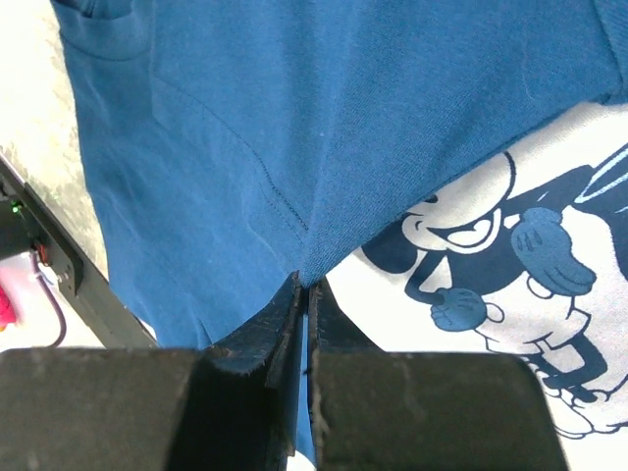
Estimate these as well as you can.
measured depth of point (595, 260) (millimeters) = 118
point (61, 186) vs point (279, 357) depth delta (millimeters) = 298
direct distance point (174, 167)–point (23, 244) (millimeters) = 322
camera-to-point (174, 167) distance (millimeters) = 231
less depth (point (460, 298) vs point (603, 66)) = point (603, 66)
